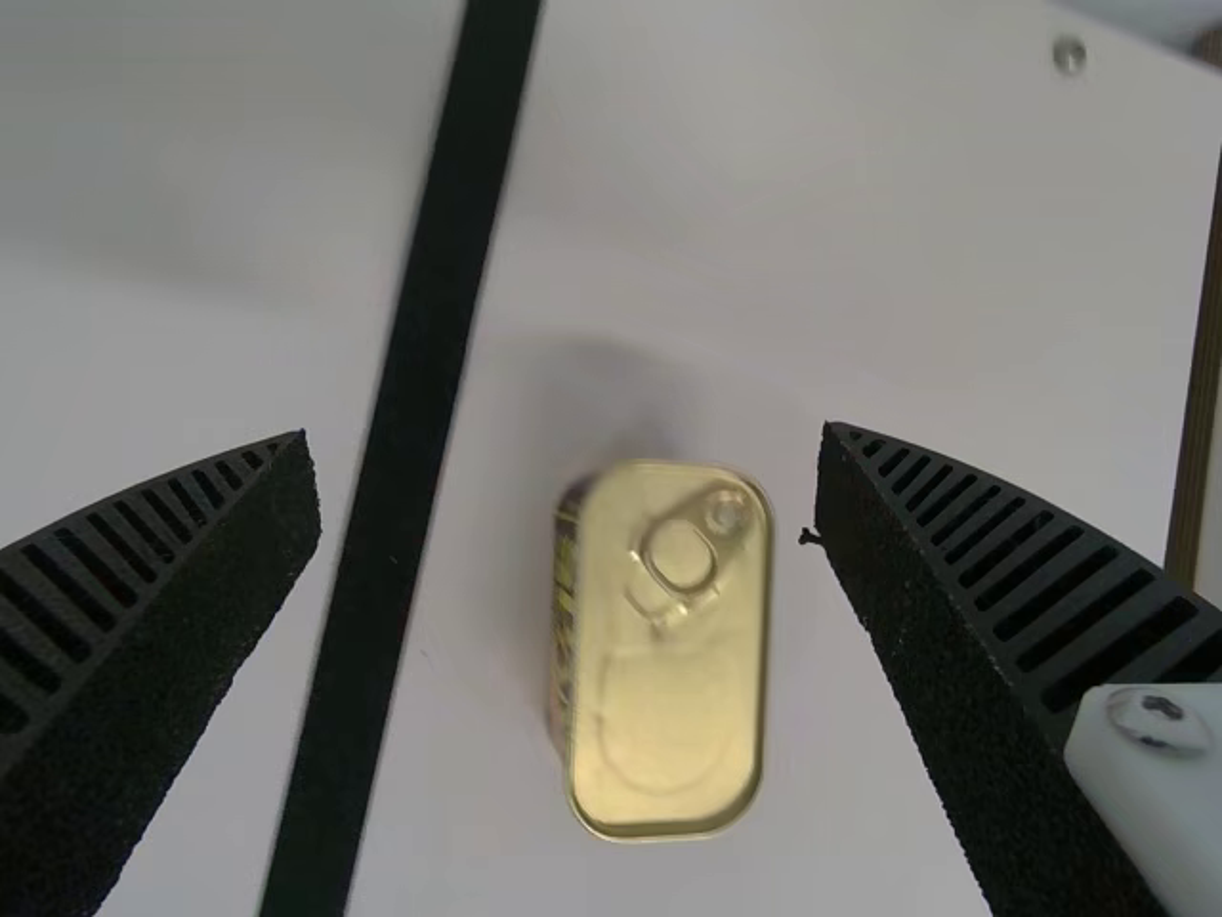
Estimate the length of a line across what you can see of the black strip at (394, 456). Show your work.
Real size ≈ 2.3 cm
Edge pixels: (366, 450), (440, 467)
Size in pixels = √((440 - 366)² + (467 - 450)²) = 76 px
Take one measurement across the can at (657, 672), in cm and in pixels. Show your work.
Real size ≈ 10.2 cm
Edge pixels: (650, 837), (667, 463)
Size in pixels = √((667 - 650)² + (837 - 463)²) = 374 px
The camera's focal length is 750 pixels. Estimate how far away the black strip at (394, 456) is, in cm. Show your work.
Depth = focal length · real size / size in pixels = 750 · 2.3 / 76 = 22.7 cm
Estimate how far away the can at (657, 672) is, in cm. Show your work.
Depth = focal length · real size / size in pixels = 750 · 10.2 / 374 = 20.5 cm
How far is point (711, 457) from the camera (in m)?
0.26
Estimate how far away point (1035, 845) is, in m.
0.07
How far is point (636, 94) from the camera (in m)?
0.25
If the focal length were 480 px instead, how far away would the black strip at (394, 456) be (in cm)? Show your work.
Depth = focal length · real size / size in pixels = 480 · 2.3 / 76 = 14.5 cm
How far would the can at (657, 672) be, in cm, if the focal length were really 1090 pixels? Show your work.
Depth = focal length · real size / size in pixels = 1090 · 10.2 / 374 = 29.7 cm
